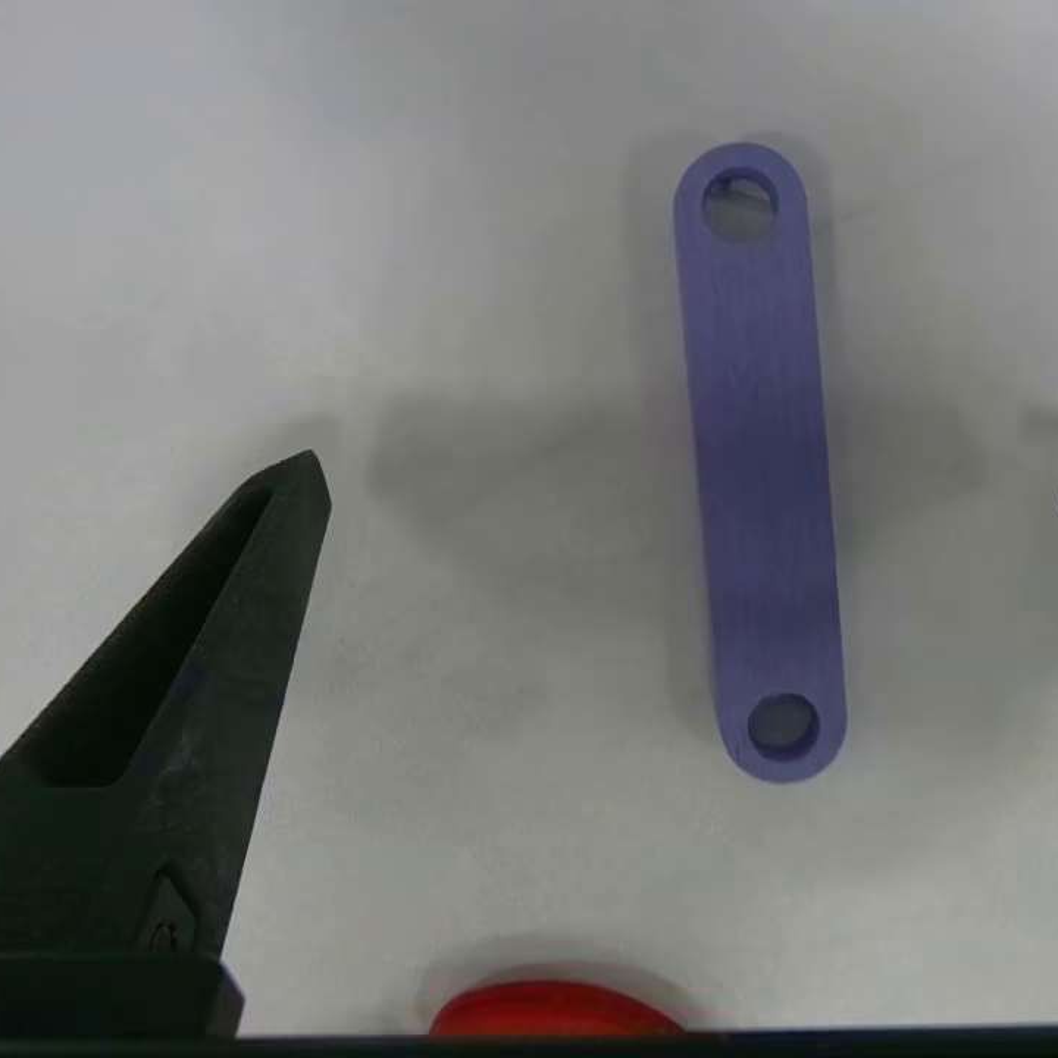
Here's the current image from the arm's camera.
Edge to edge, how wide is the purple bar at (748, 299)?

Side to side, the width of the purple bar at (748, 299) is about 0.018 m.

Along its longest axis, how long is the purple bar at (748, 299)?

End to end, the purple bar at (748, 299) spans about 0.087 m.

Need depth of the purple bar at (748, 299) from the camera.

The scene depth at the purple bar at (748, 299) is 0.128 m.

